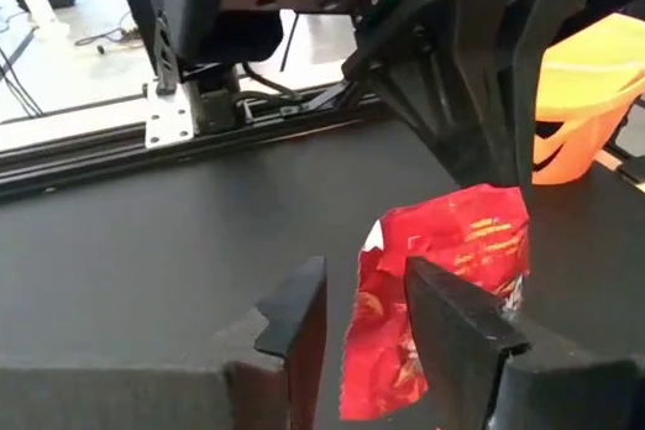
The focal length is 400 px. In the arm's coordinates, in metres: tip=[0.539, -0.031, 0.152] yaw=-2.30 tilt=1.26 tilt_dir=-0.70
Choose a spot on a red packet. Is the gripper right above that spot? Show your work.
Red packet: at (461, 230)
Where the gripper would land: (368, 281)
Error right in the image ≈ 0.026 m
Error up in the image ≈ 0.007 m
Image right, in the arm's axes = (cos(yaw), sin(yaw)) = (cos(-2.30), sin(-2.30)) = (-0.666, -0.746)
Image up, in the arm's axes = (-sin(yaw), cos(yaw)) = (0.746, -0.666)
Move = error right · image right + error up · image up = 0.026 · (-0.666, -0.746) + 0.007 · (0.746, -0.666) = (-0.012, -0.024) m
New position = tip + move = (0.539, -0.031) + (-0.012, -0.024) = (0.527, -0.055) m
Distance to move = √((-0.012)² + (-0.024)²) = 0.027 m
Lined up (within 0.02 m)? 0.027 ≥ 0.02, so no
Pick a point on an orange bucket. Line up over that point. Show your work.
Orange bucket: at (602, 82)
Where the gripper would land: (368, 281)
Error right in the image ≈ 0.182 m
Error up in the image ≈ 0.208 m
Image right, in the arm's axes = (cos(yaw), sin(yaw)) = (cos(-2.30), sin(-2.30)) = (-0.666, -0.746)
Image up, in the arm's axes = (-sin(yaw), cos(yaw)) = (0.746, -0.666)
Move = error right · image right + error up · image up = 0.182 · (-0.666, -0.746) + 0.208 · (0.746, -0.666) = (0.034, -0.274) m
New position = tip + move = (0.539, -0.031) + (0.034, -0.274) = (0.573, -0.305) m
Distance to move = √(0.034² + (-0.274)²) = 0.276 m
Lined up already (within 0.02 m)? 0.276 ≥ 0.02, so no
